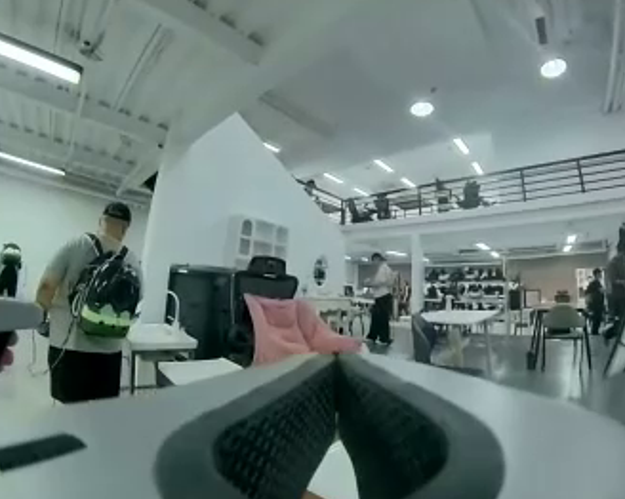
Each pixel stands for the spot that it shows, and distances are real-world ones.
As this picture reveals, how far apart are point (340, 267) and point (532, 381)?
4249mm

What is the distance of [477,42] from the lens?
418.6 cm

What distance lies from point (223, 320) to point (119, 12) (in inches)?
97.32

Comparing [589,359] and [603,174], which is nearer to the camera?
[589,359]

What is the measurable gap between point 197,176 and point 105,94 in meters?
1.465

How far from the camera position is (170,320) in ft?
8.834

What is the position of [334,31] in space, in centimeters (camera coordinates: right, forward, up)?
(10.1, 129.8, 118.3)

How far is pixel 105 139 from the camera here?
3266mm

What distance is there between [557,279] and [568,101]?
172.30 inches

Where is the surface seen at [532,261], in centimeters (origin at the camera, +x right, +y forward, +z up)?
(574.0, 636.2, -47.4)

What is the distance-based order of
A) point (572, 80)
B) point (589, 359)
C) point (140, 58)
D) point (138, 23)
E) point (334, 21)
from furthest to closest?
point (572, 80) > point (589, 359) > point (140, 58) > point (138, 23) > point (334, 21)

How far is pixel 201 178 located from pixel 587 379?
4972 millimetres

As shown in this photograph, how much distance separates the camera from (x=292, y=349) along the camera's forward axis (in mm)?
1674

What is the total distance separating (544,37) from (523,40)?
1.521m

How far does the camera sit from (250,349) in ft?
6.863

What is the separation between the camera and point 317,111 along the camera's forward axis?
7346 millimetres

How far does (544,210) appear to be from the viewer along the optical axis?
4736 millimetres

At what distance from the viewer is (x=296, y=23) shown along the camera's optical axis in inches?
56.18

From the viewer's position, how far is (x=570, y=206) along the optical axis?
435.7 centimetres

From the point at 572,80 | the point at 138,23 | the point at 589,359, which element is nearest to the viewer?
the point at 138,23

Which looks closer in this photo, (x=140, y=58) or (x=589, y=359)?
(x=140, y=58)

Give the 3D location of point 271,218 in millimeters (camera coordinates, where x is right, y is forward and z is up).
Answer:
(-660, 4573, 496)

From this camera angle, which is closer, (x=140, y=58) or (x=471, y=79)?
(x=140, y=58)
